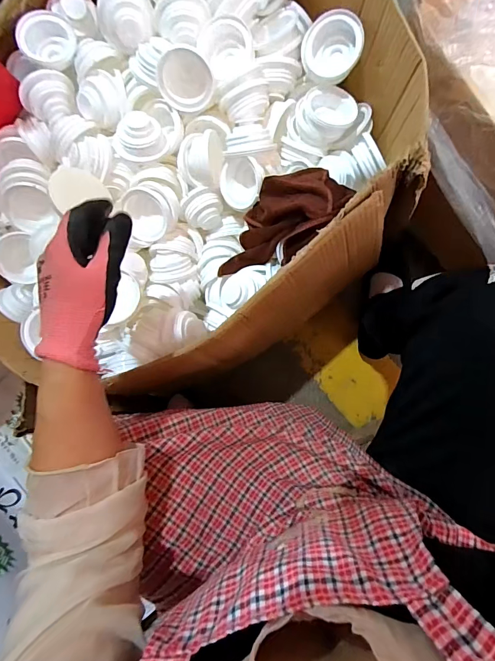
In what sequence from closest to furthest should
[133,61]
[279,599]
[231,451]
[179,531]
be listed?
[279,599], [179,531], [231,451], [133,61]

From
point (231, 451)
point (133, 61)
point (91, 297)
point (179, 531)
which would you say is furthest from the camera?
point (133, 61)

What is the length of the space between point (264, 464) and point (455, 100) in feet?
1.640

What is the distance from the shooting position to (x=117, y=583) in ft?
1.013

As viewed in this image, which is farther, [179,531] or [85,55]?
[85,55]

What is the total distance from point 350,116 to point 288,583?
54.6 centimetres

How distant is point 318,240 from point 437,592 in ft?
1.073

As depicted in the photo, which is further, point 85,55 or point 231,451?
point 85,55

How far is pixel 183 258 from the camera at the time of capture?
551mm

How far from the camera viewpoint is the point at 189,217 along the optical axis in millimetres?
553

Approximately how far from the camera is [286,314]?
535 mm

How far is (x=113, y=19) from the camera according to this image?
483 millimetres

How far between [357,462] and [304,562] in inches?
8.04

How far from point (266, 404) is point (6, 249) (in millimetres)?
454

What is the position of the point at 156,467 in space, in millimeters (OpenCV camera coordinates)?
(-102, 154, 411)

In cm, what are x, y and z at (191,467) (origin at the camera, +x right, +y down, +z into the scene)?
(-6.7, 16.2, 43.1)

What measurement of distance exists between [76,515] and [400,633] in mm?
255

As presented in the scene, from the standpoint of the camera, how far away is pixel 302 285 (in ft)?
1.556

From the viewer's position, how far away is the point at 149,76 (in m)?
0.495

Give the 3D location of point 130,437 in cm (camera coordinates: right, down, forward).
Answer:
(-13.5, 12.4, 42.3)

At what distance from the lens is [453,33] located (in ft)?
1.382

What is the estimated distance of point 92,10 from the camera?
517 mm

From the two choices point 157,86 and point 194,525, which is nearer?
point 194,525
